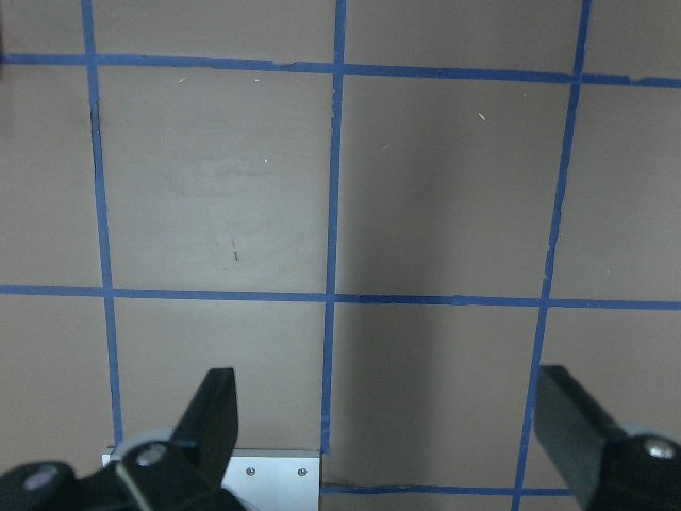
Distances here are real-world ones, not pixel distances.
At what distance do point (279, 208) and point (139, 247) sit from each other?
0.153 metres

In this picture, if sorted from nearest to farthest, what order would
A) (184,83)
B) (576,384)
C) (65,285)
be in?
1. (576,384)
2. (184,83)
3. (65,285)

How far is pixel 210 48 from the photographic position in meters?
0.486

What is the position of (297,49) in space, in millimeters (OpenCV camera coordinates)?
(-45, -206, 489)

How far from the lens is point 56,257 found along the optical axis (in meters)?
0.520

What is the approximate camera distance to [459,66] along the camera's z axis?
49.7 centimetres

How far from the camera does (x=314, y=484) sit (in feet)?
1.873

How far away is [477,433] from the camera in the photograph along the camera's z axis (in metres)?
0.572

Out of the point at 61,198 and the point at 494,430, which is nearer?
the point at 61,198

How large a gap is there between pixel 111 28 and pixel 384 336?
0.419 metres

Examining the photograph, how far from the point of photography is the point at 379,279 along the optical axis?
0.535 meters

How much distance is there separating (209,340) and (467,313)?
28.6 cm

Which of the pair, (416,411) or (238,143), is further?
(416,411)

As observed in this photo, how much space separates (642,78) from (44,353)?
2.292 ft

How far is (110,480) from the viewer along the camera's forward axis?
9.8 centimetres

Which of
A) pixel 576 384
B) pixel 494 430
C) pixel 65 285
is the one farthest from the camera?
pixel 494 430

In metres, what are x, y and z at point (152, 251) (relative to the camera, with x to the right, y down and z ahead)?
(-0.202, -0.006, 0.522)

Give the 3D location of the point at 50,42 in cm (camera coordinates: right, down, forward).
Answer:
(-28.6, -21.0, 48.0)

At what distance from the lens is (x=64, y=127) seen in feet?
1.624

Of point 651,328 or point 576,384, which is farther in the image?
point 651,328

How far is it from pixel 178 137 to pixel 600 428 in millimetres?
480

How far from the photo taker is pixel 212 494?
8.5cm

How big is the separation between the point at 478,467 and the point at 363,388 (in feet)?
0.558
